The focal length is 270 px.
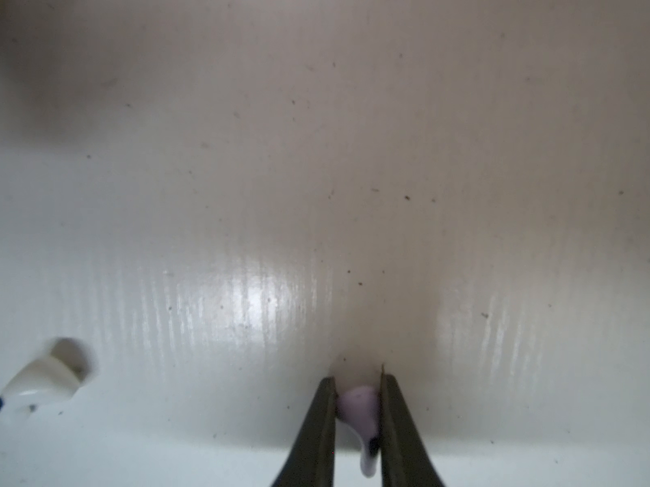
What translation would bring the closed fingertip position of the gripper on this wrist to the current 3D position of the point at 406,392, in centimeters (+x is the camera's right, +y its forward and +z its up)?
(1.9, 0.2, -0.2)

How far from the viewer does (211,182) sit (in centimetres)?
8.8

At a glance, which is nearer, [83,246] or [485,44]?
[485,44]

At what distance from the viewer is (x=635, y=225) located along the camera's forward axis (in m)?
0.075

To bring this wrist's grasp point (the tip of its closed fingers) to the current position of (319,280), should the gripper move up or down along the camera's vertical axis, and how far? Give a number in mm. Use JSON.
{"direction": "up", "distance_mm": 37}

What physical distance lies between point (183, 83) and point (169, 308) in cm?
6.6

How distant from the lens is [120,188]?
0.091 m

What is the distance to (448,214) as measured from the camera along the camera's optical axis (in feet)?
0.270

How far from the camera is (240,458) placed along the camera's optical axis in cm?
10.9

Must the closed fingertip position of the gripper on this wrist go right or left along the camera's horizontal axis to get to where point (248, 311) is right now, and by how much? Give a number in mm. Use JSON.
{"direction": "left", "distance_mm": 36}

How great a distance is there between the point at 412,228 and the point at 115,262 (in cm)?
9.6

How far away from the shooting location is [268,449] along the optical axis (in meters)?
0.108

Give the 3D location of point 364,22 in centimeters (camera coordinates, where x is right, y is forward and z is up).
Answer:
(1.1, 7.4, 5.8)

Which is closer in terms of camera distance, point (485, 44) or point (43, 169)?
point (485, 44)

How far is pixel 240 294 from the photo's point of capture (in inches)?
3.75

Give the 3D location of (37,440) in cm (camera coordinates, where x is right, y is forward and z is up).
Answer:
(-10.2, 11.4, -6.6)

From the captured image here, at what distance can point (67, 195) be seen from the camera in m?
0.093

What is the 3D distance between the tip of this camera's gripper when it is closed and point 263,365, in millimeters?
33

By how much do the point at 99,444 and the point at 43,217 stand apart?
0.255 feet

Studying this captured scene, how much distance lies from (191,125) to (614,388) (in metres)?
0.162

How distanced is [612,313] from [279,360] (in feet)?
0.375

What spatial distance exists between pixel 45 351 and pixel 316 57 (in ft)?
0.419

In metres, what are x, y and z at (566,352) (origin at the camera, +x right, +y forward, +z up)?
(0.083, 0.086, -0.036)

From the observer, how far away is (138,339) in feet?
0.334

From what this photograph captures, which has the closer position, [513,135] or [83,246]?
[513,135]
